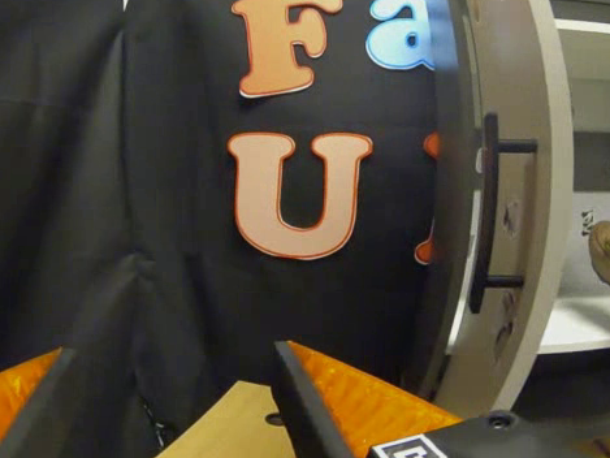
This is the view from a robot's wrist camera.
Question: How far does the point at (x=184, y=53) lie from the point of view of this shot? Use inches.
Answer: 38.2 in or so.

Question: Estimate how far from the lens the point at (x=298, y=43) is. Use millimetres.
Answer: That's 899 mm.

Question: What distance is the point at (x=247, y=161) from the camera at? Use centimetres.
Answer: I'd say 96.4 cm.

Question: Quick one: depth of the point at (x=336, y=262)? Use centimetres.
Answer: Roughly 97.6 cm from the viewpoint.

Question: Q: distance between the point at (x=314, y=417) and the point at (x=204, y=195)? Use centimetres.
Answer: Best guess: 96.7 cm.

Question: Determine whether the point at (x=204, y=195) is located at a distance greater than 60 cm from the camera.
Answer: Yes

